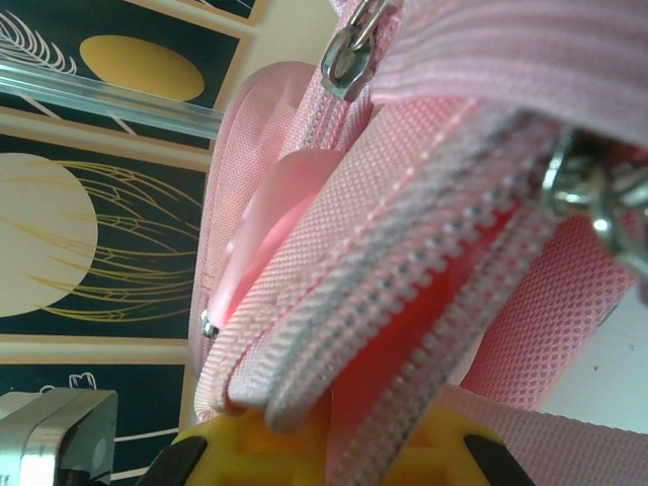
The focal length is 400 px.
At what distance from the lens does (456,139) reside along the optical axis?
0.064m

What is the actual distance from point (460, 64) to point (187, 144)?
2.436 feet

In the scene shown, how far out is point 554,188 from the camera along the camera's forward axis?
0.199 feet

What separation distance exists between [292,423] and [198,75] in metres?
0.659

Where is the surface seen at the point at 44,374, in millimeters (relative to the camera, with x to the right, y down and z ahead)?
(-429, 194, 606)

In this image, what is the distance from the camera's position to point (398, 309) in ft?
0.233

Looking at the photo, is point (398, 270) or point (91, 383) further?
point (91, 383)

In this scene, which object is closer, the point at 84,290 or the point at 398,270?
the point at 398,270

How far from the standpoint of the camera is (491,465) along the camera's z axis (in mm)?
63

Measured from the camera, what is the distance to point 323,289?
74 millimetres

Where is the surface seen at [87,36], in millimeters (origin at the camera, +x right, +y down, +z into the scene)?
(-327, -291, 548)

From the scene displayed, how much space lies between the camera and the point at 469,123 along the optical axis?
0.206 ft

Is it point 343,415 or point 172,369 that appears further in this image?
point 172,369

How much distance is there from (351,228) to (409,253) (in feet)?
0.038

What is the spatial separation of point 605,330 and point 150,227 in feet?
2.210

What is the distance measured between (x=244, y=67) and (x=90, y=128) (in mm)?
292

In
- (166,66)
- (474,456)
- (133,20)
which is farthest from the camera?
(166,66)

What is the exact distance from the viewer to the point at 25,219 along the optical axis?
62.2 cm

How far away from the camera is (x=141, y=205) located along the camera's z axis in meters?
0.693

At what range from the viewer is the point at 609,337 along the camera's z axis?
18.2 cm

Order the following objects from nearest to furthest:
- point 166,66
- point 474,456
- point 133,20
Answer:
point 474,456, point 133,20, point 166,66

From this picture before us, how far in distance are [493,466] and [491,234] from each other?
3.7 cm

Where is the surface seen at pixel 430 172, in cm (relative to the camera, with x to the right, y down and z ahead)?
(1.8, -1.2, 6.6)
